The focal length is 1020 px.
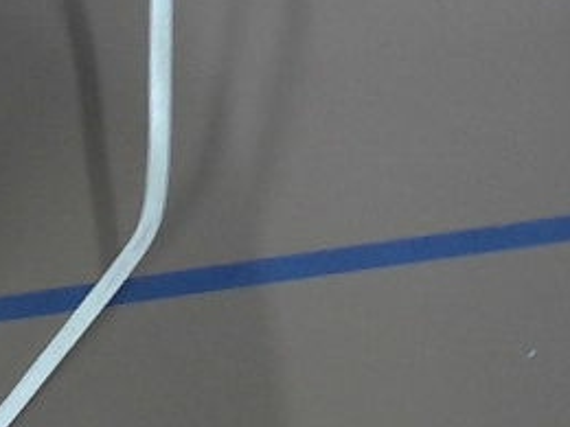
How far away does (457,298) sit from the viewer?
0.393 metres

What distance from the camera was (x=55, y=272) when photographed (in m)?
0.386

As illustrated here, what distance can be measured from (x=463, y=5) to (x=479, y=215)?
0.083 m

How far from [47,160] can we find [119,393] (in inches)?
3.74

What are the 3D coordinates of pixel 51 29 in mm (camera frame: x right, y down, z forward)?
(-92, -73, 402)

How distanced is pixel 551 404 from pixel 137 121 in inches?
7.51

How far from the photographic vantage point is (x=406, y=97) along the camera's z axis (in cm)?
40.5

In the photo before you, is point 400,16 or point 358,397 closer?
point 358,397

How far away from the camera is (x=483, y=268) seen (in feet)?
1.298

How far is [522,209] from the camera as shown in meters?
0.400

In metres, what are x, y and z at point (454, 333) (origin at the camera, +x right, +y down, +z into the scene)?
(0.064, 0.046, 0.391)

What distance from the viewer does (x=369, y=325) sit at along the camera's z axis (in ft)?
1.278

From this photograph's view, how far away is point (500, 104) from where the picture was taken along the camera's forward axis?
0.406 meters

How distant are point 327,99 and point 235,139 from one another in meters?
0.039

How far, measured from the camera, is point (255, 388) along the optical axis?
0.383 meters

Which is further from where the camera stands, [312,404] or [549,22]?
[549,22]

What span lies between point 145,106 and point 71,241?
6.1 centimetres

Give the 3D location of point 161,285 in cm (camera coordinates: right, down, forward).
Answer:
(-4.7, 2.8, 38.7)

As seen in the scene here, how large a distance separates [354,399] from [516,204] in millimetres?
97

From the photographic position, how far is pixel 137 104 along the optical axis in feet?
1.308
